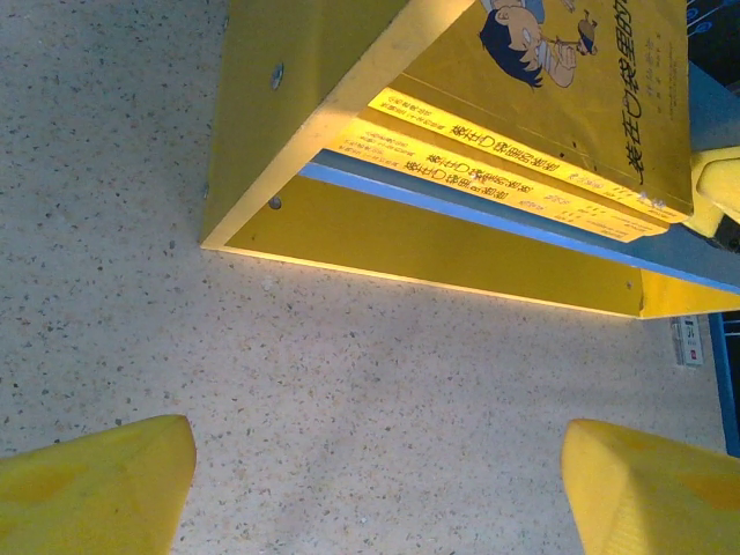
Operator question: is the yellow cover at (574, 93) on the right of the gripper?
Yep
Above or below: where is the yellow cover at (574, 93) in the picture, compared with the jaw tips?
Above
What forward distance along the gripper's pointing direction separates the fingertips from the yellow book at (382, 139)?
10.1 cm
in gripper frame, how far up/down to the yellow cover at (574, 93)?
5.6 cm up
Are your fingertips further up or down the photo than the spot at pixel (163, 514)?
Up
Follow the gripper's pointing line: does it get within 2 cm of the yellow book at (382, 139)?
Nope
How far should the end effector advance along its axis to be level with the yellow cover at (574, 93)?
14.7 cm
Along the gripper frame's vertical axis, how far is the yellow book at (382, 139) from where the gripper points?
4.3 cm up
